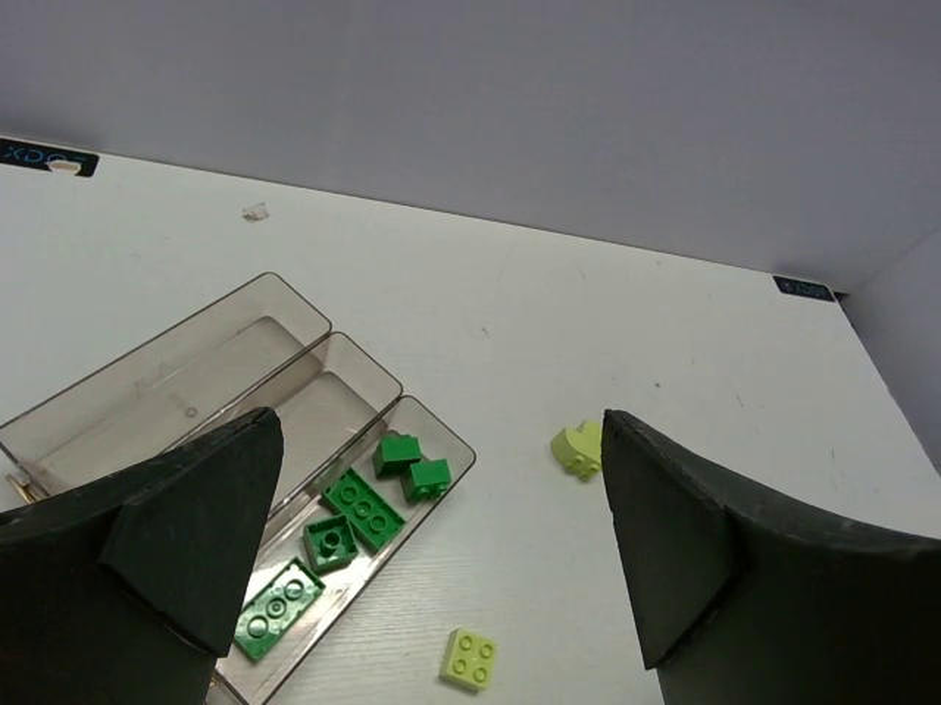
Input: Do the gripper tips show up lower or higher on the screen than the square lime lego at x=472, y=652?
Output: Higher.
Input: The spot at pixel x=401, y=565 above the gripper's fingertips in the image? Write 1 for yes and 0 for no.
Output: 0.
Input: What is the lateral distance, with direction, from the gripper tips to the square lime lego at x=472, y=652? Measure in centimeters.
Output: Right: 1.5 cm.
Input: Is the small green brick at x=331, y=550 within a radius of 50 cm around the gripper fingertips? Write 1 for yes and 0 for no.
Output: 1
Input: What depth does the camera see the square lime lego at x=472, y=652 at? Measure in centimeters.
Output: Around 41.1 cm.
